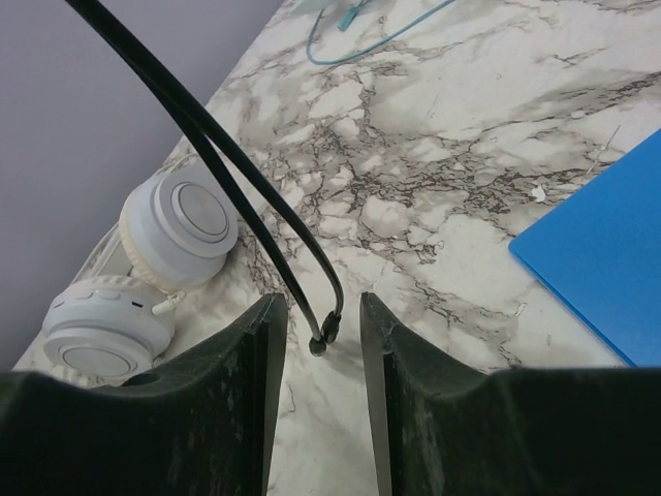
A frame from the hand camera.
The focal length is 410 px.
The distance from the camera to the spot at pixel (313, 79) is 38.1 cm.
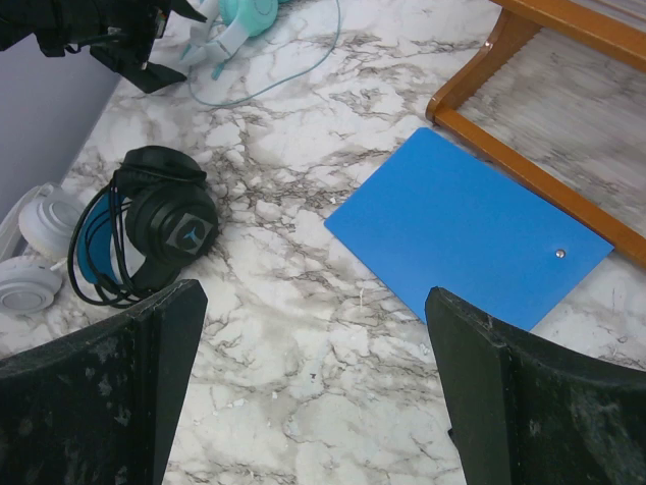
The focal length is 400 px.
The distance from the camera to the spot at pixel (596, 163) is 38.3 cm.
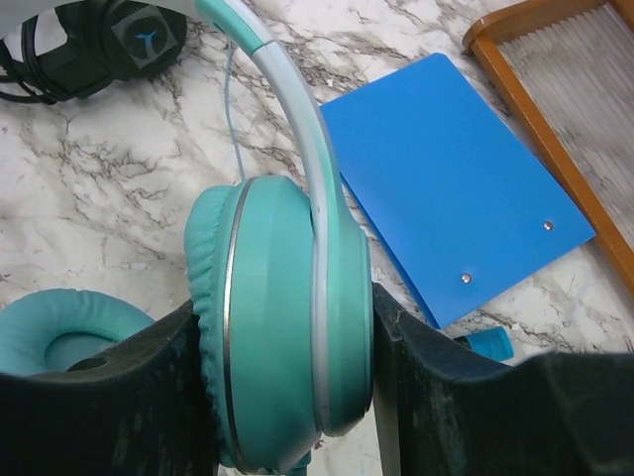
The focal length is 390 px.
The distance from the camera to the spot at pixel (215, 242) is 10.0 cm.
